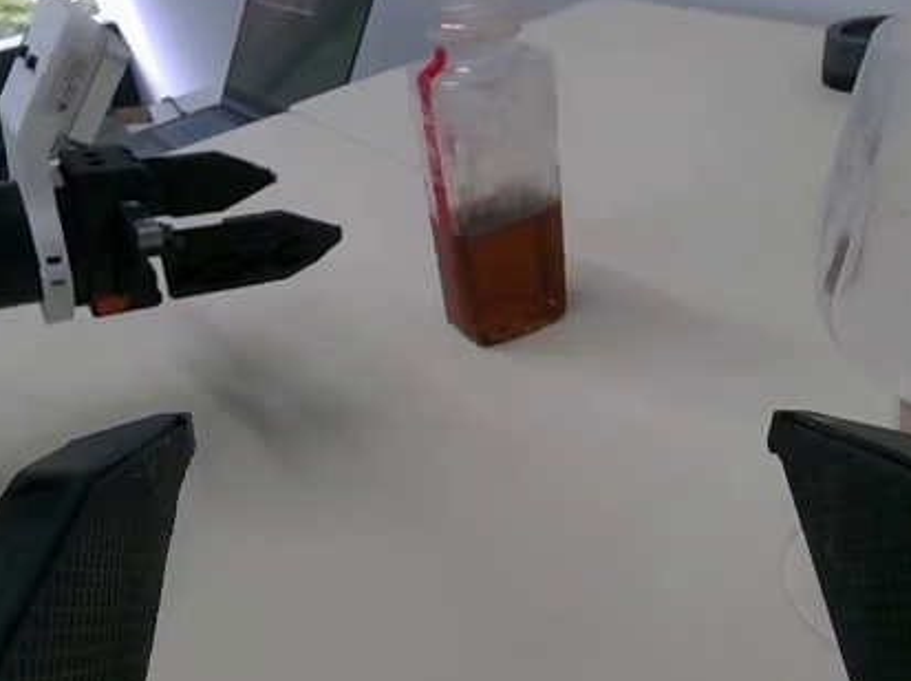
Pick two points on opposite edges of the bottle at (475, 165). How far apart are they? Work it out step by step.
Physical size ≈ 5.7 cm
Edge pixels: (427, 173), (556, 152)
Size in the image = sqrt((556 - 427)^2 + (173 - 152)^2) = 131 px
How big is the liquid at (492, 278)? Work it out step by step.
Physical size ≈ 5.7 cm
Edge pixels: (444, 287), (564, 267)
Size in the image = sqrt((564 - 444)^2 + (287 - 267)^2) = 122 px
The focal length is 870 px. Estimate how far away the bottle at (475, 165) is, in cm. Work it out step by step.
Distance = focal length * physical size / size in the image = 870 * 5.7 / 131 = 37.9 cm
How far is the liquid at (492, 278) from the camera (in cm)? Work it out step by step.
Distance = focal length * physical size / size in the image = 870 * 5.7 / 122 = 40.6 cm
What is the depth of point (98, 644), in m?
0.073
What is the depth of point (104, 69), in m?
0.316
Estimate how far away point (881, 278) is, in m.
0.193
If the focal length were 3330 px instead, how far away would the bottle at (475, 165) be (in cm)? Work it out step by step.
Distance = focal length * physical size / size in the image = 3330 * 5.7 / 131 = 144.9 cm
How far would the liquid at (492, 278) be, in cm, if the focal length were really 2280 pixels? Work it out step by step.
Distance = focal length * physical size / size in the image = 2280 * 5.7 / 122 = 106.5 cm
